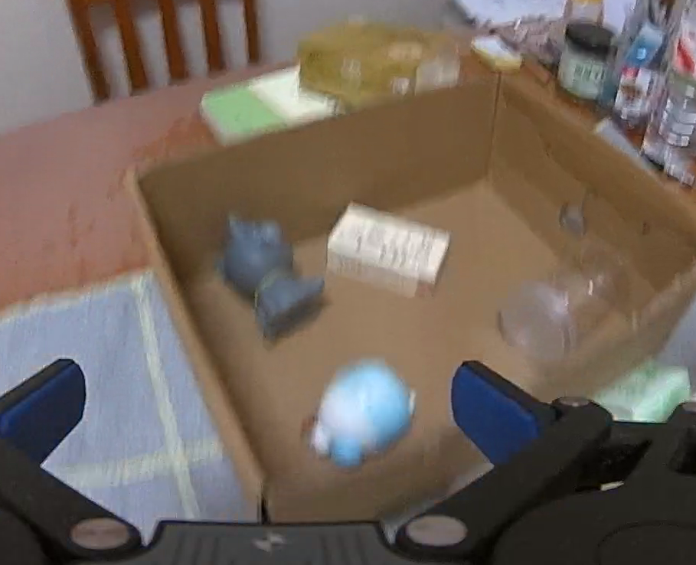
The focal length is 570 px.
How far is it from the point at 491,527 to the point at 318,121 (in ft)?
1.050

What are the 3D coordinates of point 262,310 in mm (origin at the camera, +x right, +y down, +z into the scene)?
(-51, 17, 340)

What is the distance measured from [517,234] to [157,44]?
2.965 feet

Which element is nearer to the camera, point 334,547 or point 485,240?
point 334,547

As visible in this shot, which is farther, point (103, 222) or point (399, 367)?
point (103, 222)

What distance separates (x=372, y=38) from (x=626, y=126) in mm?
294

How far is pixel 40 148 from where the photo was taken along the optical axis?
0.523 meters

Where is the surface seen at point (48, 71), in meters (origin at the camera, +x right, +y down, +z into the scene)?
(-0.606, -0.428, 0.994)

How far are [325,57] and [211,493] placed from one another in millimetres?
391

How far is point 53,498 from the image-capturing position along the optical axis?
0.212 ft

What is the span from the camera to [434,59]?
1.573ft

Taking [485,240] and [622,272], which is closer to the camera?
[622,272]

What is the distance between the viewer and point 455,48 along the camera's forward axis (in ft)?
1.656

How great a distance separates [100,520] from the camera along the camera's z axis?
6.2 cm

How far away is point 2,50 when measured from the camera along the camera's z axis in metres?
0.914

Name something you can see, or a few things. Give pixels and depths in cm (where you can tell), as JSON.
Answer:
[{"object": "gold tin", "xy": [367, 61], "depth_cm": 47.9}, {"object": "clear plastic jar", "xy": [557, 305]}, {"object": "light-blue toy", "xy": [362, 417], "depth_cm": 28.2}, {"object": "open cardboard box", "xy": [320, 152], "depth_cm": 37.2}, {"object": "green box", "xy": [259, 106], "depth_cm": 53.4}, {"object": "small white carton", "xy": [390, 247], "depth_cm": 39.0}]

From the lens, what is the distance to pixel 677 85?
1.499 ft

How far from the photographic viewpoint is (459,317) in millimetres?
382
